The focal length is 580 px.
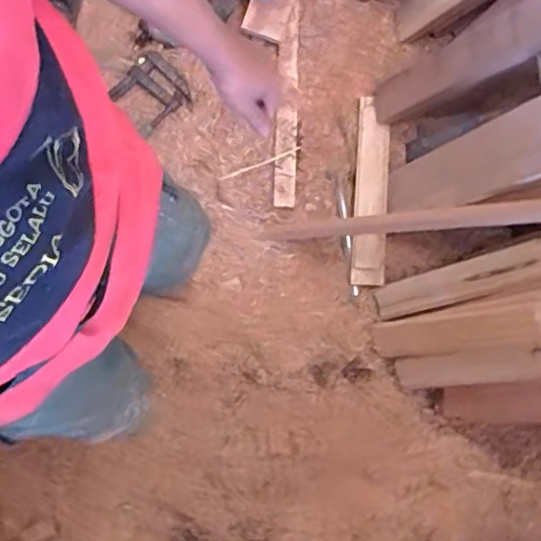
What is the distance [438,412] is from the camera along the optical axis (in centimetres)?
142.4

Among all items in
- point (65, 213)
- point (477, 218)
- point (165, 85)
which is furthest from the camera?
point (165, 85)

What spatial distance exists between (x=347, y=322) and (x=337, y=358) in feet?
0.293

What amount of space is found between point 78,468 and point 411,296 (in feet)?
2.915

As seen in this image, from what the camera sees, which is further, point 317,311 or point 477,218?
point 317,311

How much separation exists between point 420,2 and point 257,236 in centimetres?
80.9

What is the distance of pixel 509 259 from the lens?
1183 millimetres

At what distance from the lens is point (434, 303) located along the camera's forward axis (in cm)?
132.0

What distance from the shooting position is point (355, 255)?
4.858 feet

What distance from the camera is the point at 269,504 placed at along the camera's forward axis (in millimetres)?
1417

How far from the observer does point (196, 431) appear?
145.0 cm

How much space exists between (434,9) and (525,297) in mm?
906

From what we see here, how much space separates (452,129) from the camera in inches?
54.71

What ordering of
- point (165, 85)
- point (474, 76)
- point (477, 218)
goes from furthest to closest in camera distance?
point (165, 85) → point (474, 76) → point (477, 218)

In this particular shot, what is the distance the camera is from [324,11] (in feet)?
5.496

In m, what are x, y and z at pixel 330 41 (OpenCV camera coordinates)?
(0.172, -0.660, 1.644)

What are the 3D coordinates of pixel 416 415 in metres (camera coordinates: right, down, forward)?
(0.349, 0.345, 1.448)

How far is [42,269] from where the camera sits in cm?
32.3

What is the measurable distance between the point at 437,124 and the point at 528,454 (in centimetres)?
82.8

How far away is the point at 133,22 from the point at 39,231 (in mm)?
1465

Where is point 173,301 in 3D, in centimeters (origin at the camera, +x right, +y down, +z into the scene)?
(-24.4, 7.6, 146.4)

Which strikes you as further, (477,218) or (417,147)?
(417,147)

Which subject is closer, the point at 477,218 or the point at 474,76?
the point at 477,218
